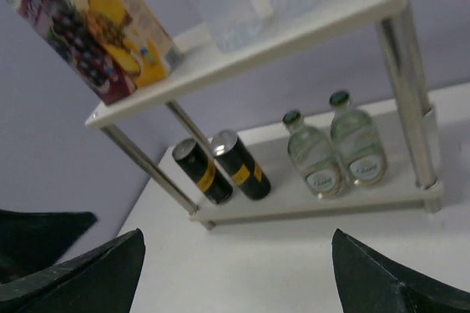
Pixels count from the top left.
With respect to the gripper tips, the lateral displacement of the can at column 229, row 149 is 2.9 cm to the left.
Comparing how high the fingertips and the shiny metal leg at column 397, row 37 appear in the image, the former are lower.
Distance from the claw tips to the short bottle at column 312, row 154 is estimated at 35.3 cm.
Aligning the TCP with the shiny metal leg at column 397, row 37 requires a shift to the right.
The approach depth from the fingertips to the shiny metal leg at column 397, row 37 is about 24.8 cm.
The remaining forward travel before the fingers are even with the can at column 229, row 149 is 32.7 cm.
